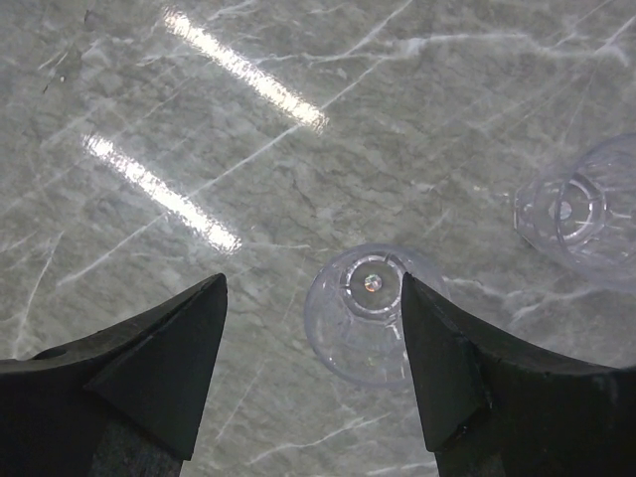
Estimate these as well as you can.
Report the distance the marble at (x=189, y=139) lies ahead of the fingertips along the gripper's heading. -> 17.7 centimeters.
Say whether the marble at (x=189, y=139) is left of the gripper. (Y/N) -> Y.
